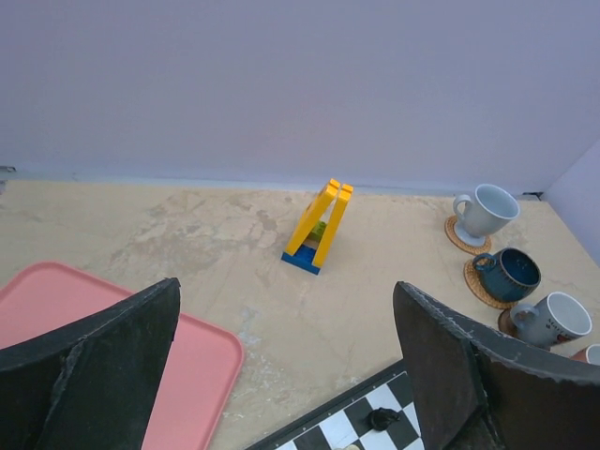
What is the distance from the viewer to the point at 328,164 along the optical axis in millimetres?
708

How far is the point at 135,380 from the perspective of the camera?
10.8 centimetres

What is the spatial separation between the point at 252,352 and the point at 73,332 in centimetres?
41.4

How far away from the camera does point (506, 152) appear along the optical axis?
2.556 feet

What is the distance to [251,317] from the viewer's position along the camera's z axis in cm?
51.1

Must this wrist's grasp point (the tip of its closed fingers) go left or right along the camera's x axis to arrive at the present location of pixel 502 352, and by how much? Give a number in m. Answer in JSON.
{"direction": "right", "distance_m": 0.050}

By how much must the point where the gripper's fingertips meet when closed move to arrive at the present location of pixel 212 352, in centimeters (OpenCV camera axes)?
(-11.1, 13.3, 31.4)

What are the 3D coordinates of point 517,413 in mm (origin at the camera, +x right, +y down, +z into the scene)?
(37, 33, 63)

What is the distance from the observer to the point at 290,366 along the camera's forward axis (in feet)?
1.573

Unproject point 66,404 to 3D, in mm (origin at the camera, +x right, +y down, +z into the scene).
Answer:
(-51, 37, 76)

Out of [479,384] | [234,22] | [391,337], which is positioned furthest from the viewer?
[391,337]

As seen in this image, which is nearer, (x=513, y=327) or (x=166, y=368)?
(x=166, y=368)

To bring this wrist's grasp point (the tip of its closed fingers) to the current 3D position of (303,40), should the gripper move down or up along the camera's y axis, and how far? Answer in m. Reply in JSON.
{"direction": "up", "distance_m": 0.291}

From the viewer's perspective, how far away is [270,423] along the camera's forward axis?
1.411ft

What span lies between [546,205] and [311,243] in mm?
629

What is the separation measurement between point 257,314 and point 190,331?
0.092 meters

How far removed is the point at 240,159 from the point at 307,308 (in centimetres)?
29.5

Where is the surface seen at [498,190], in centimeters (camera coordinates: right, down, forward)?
(36.0, -7.0, 67.9)

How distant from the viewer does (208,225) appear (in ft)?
1.951

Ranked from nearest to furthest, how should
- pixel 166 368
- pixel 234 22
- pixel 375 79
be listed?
pixel 166 368, pixel 234 22, pixel 375 79

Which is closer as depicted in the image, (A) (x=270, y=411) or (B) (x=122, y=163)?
(A) (x=270, y=411)

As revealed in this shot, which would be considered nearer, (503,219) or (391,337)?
(391,337)

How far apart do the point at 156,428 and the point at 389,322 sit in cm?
34.2

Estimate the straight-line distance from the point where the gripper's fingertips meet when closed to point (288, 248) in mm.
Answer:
416

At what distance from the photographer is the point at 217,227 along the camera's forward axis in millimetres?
597

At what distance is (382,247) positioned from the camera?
654 millimetres

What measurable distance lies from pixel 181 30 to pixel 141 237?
297mm
